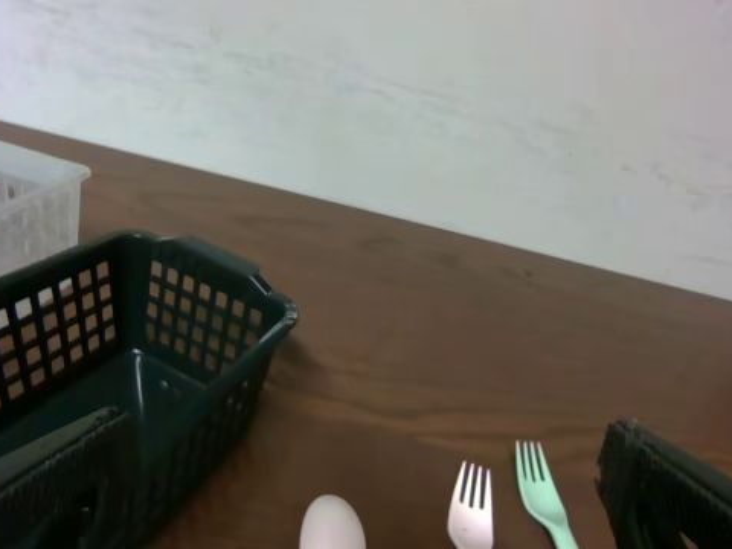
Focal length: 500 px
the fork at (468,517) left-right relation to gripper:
right
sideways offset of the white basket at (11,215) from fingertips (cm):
21.0 left
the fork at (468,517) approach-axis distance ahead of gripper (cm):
12.6
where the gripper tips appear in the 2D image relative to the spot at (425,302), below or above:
below
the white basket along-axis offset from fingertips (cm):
20.5
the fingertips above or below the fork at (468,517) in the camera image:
above
